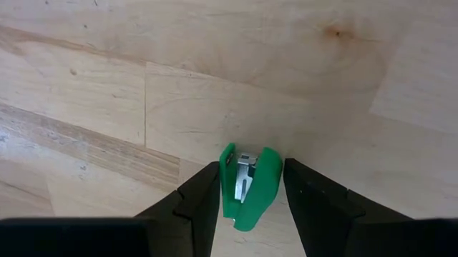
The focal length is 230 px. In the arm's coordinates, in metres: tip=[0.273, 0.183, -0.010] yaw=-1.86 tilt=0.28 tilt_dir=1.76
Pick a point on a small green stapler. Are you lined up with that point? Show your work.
Small green stapler: at (248, 187)
Spot straight below the gripper: (252, 169)
Gap right in the image ≈ 0.001 m
Gap up in the image ≈ 0.003 m
Image right, in the arm's axes = (cos(yaw), sin(yaw)) = (cos(-1.86), sin(-1.86)) = (-0.285, -0.958)
Image up, in the arm's axes = (-sin(yaw), cos(yaw)) = (0.958, -0.285)
Move = gap right × image right + gap up × image up = 0.001 × (-0.285, -0.958) + 0.003 × (0.958, -0.285) = (0.003, -0.002) m
New position = tip + move = (0.273, 0.183) + (0.003, -0.002) = (0.276, 0.181) m
Length of the move = √(0.003² + (-0.002)²) = 0.004 m
Lined up (within 0.02 m)? 0.004 < 0.02, so yes
